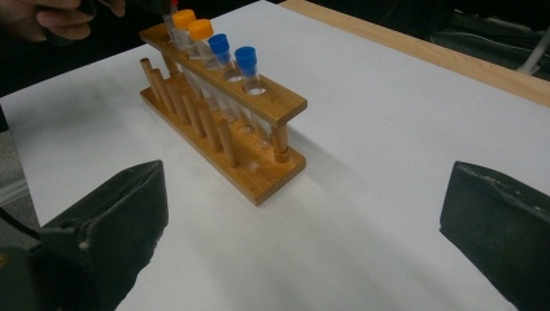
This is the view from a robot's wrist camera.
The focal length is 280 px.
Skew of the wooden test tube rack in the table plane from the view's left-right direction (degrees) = 46
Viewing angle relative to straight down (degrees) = 42
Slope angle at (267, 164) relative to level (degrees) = 1
